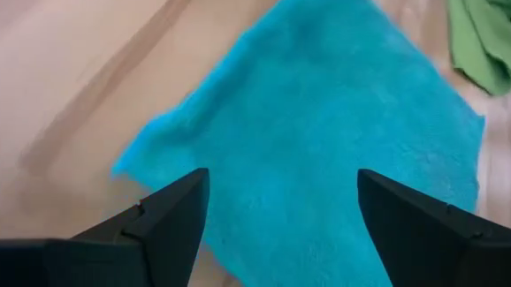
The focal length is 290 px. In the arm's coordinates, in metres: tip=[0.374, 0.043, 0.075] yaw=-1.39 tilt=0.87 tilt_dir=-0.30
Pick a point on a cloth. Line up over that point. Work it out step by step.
Cloth: at (324, 101)
Spot straight below the gripper: (219, 203)
Offset right in the picture: about 0.081 m
Offset up in the picture: about 0.084 m
Picture right, in the arm's axes = (cos(yaw), sin(yaw)) = (cos(-1.39), sin(-1.39)) = (0.180, -0.984)
Picture up, in the arm's axes = (-sin(yaw), cos(yaw)) = (0.984, 0.180)
Move = offset right * picture right + offset up * picture up = 0.081 * (0.180, -0.984) + 0.084 * (0.984, 0.180) = (0.097, -0.065) m
Goal = tip + move = (0.374, 0.043) + (0.097, -0.065) = (0.471, -0.022) m
Length of the move = sqrt(0.097^2 + (-0.065)^2) = 0.117 m
Lined up already (within 0.02 m)? 0.117 >= 0.02, so no
